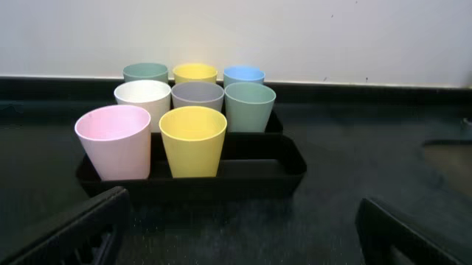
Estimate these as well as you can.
<question>If this photo is mirrored horizontally, which side of the blue cup seen at (x=243, y=72) will the pink cup seen at (x=113, y=128) be on, right or left?</question>
<answer>Right</answer>
<question>Does `assert z(the yellow cup seen at (x=192, y=124)) >= z(the blue cup seen at (x=243, y=72))` pass, with z the distance along the camera's optical axis?</question>
<answer>No</answer>
<question>Suppose the lens faces north horizontally: is the pink cup seen at (x=113, y=128) more to the east or west of the image centre?</question>
<answer>West</answer>
